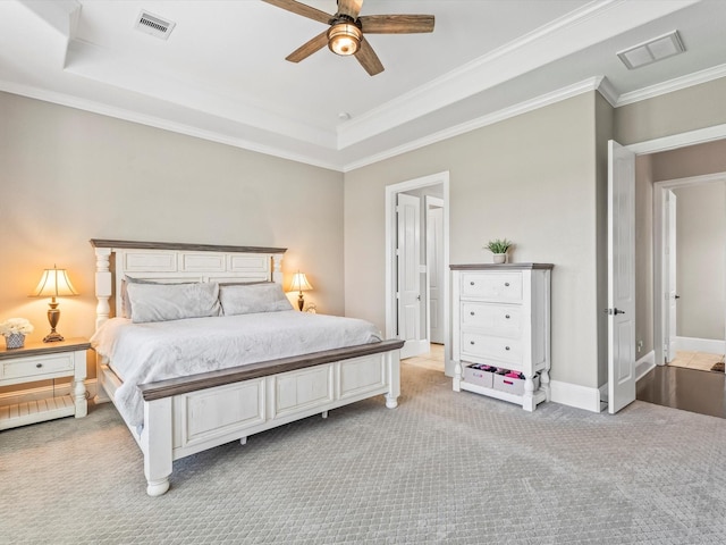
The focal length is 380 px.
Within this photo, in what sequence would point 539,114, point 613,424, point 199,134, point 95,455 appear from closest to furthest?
point 95,455 < point 613,424 < point 539,114 < point 199,134

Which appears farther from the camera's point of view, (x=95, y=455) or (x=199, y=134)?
(x=199, y=134)

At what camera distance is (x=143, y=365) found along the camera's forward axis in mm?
2193

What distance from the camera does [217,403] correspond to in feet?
7.74

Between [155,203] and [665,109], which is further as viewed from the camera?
[155,203]

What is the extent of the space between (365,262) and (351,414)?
2.61m

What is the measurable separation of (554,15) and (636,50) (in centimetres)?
67

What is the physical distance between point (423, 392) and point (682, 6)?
346 centimetres

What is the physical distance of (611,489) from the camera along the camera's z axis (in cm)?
206

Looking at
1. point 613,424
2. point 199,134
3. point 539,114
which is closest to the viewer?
point 613,424

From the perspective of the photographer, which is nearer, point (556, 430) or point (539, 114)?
point (556, 430)

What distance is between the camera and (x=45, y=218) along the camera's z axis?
3.40m

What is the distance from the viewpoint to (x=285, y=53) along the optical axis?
129 inches

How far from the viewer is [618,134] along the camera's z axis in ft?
11.8

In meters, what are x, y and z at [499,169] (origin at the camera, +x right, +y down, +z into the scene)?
(1.41, -1.06, 3.92)

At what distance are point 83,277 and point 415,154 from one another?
3813 mm

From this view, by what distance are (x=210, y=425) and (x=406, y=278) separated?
3452mm

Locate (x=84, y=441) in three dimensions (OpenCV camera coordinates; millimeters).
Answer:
(-1980, 1198, 2705)

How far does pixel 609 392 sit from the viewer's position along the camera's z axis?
10.3 feet

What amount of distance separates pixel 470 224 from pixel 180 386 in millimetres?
3210

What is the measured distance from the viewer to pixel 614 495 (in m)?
2.01

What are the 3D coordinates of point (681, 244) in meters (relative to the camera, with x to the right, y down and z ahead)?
(4.85, -0.42, 5.80)

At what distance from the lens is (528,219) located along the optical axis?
369cm
